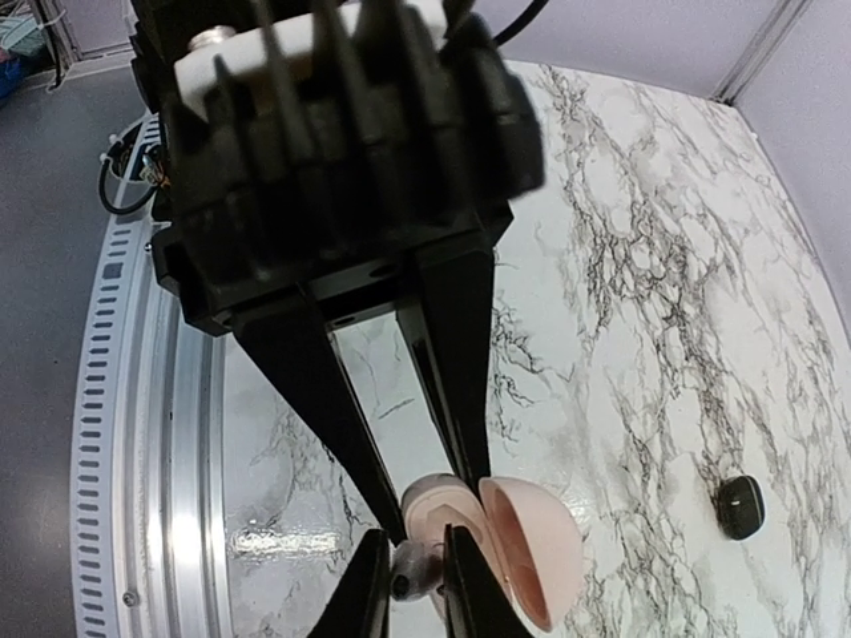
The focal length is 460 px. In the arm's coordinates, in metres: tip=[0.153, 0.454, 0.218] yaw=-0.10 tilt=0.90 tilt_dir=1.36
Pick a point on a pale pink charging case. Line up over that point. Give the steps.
Pale pink charging case: at (524, 531)
Spot straight below the gripper: (417, 547)
Error right in the picture ~ 0.023 m
Error up in the picture ~ 0.003 m
Picture right, in the arm's axes = (cos(yaw), sin(yaw)) = (cos(-0.10), sin(-0.10)) = (0.995, -0.100)
Picture up, in the arm's axes = (-sin(yaw), cos(yaw)) = (0.100, 0.995)
Move = error right * picture right + error up * picture up = 0.023 * (0.995, -0.100) + 0.003 * (0.100, 0.995) = (0.023, 0.001) m
New position = tip + move = (0.153, 0.454) + (0.023, 0.001) = (0.176, 0.455) m
Distance to move = sqrt(0.023**2 + 0.001**2) = 0.023 m
Already lined up (within 0.02 m)? 0.023 >= 0.02, so no
